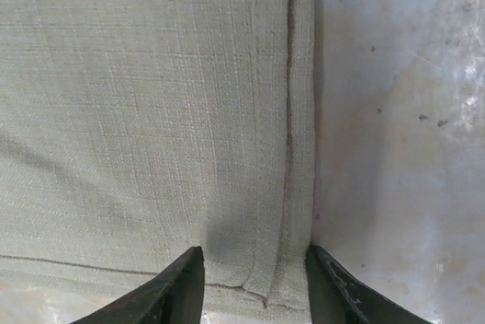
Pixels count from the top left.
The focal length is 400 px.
The side offset from the fingertips to the cloth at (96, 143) works out to 2.3 inches left.
Depth-wise, along the approach, the cloth lies in front of the fingers by 1.1 inches.
